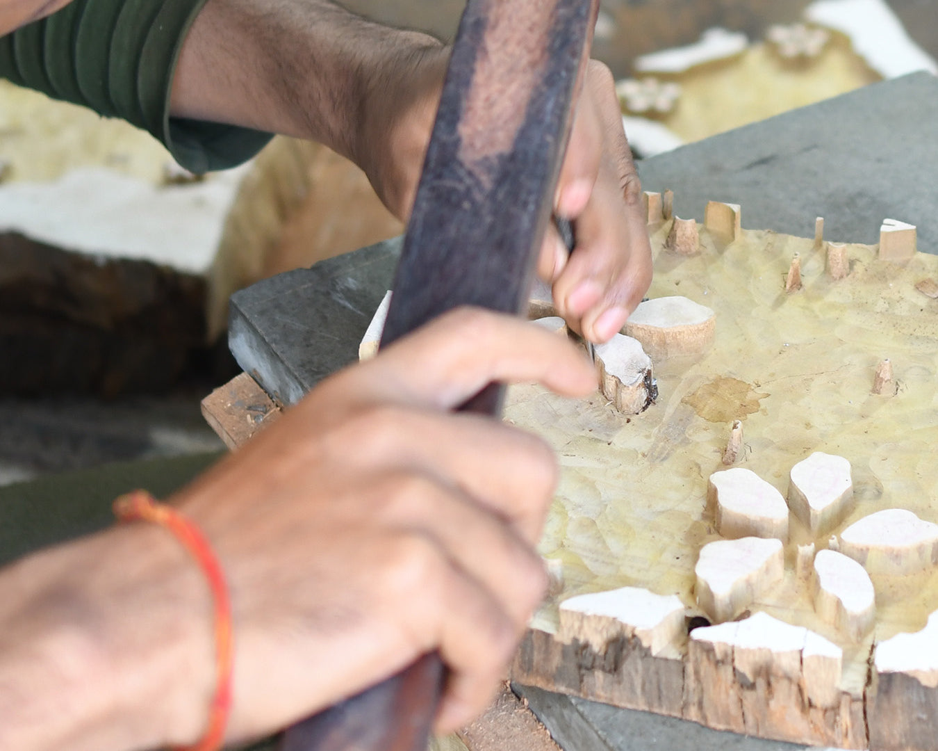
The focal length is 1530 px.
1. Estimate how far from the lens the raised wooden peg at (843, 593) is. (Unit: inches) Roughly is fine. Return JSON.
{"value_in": 19}
